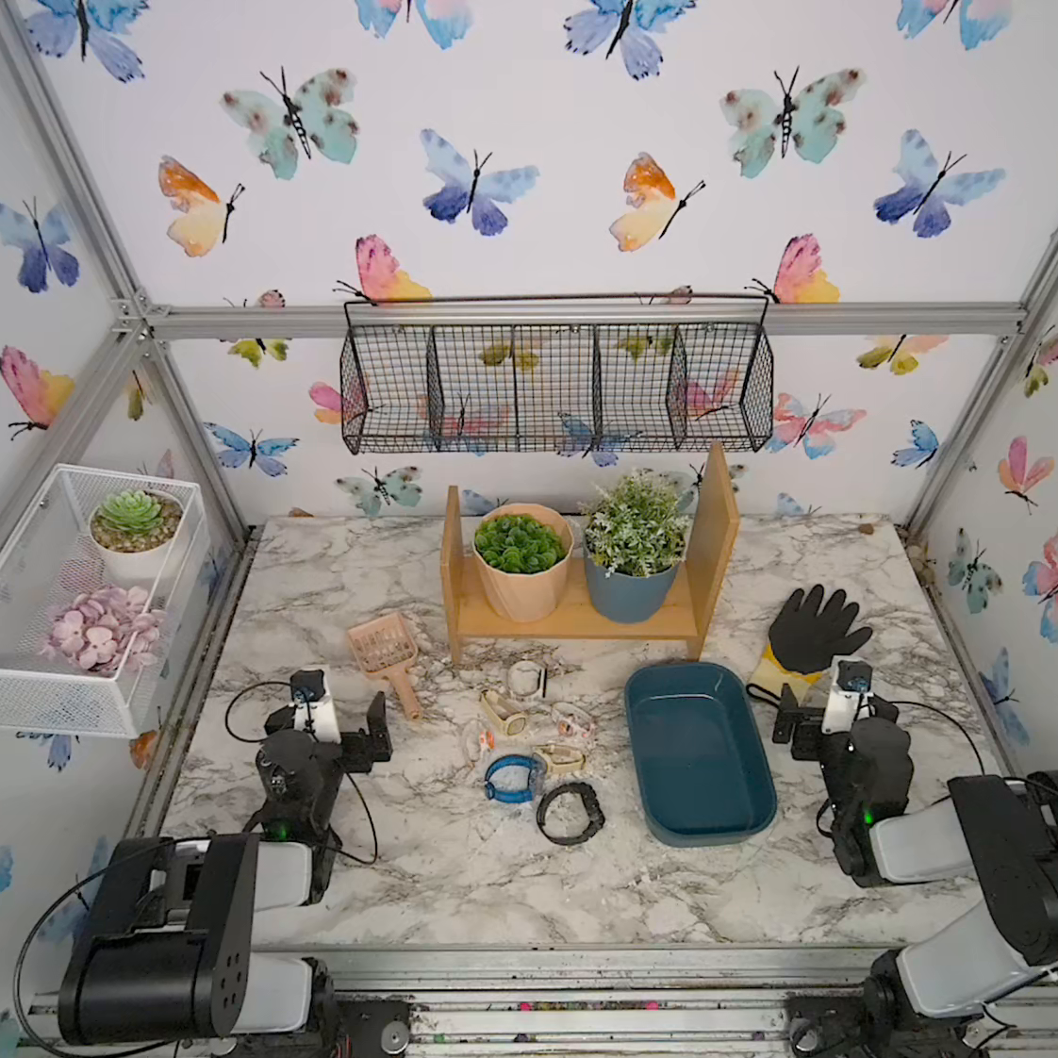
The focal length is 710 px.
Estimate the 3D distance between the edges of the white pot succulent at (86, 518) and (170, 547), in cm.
8.8
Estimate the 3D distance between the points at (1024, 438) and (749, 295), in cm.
43.9
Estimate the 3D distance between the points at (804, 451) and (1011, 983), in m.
0.818
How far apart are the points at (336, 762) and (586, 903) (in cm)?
34.0
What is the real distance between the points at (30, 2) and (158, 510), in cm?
51.5
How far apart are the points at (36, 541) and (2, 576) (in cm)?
8.5
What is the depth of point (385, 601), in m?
1.133
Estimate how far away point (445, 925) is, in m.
0.834
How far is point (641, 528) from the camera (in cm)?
90.6
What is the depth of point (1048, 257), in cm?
89.1
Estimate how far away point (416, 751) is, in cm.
97.3
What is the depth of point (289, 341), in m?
1.003
